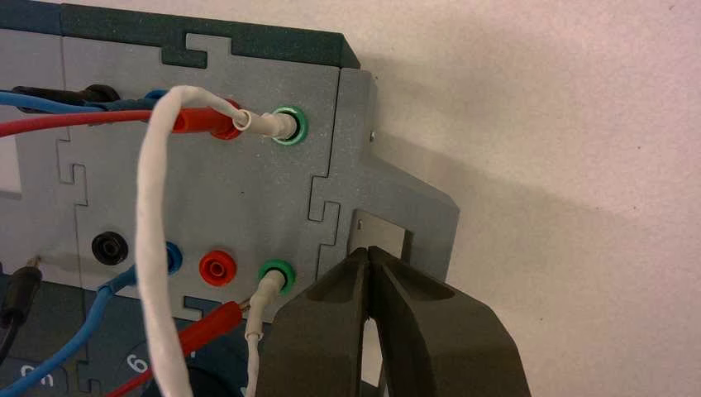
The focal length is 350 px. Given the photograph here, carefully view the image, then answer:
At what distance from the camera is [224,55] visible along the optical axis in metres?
0.110

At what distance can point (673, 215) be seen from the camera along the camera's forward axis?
0.487 ft

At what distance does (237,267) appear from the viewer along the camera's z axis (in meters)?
0.129

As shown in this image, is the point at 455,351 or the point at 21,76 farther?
the point at 21,76

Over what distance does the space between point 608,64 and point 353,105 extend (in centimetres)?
11.2

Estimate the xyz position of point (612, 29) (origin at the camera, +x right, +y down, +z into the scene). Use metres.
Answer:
(0.107, -0.069, 0.140)

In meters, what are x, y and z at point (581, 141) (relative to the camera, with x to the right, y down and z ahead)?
(0.100, -0.025, 0.147)

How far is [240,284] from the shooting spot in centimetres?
13.1

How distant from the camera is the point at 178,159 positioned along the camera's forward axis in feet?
0.397

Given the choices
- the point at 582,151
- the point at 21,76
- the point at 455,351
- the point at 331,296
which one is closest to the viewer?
the point at 455,351

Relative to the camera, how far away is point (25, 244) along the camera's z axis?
0.140m

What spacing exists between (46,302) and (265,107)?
129 millimetres

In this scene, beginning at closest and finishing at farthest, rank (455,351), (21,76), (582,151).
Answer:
1. (455,351)
2. (21,76)
3. (582,151)

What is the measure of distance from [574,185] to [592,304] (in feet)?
0.189

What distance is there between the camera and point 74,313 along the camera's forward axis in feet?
0.482

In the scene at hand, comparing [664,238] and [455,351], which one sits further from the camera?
[664,238]

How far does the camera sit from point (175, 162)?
0.122 meters

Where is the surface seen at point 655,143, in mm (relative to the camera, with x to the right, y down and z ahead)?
(128, -23, 143)

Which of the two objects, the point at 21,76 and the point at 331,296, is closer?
the point at 331,296

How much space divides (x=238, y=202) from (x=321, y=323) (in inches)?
2.41

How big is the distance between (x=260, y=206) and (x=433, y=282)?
6.2cm

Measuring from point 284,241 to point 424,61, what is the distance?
0.096 meters

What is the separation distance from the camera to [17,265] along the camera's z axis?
143 millimetres
